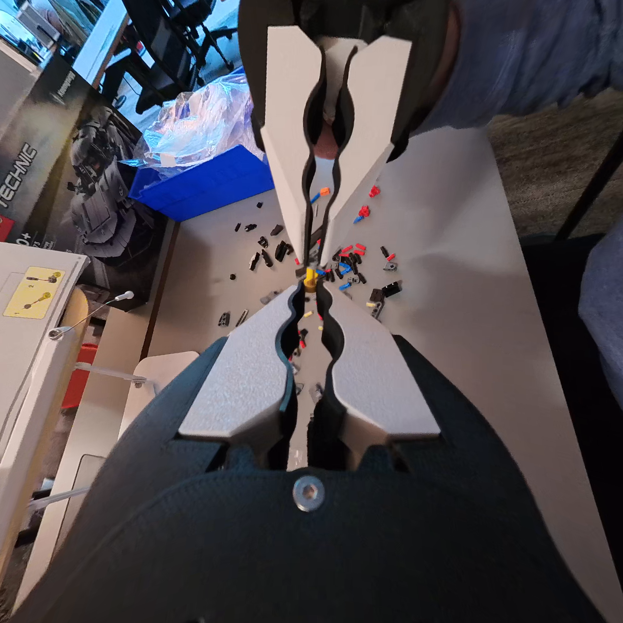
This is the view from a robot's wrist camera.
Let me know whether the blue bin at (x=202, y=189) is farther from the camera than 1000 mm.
Nope
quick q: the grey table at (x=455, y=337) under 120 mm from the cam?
Nope
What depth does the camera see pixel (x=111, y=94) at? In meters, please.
Approx. 1.845 m
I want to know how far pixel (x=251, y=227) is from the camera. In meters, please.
Approx. 0.468 m
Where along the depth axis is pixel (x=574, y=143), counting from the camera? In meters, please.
Approx. 0.996 m
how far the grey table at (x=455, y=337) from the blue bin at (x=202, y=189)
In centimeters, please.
Approx. 48.1 cm
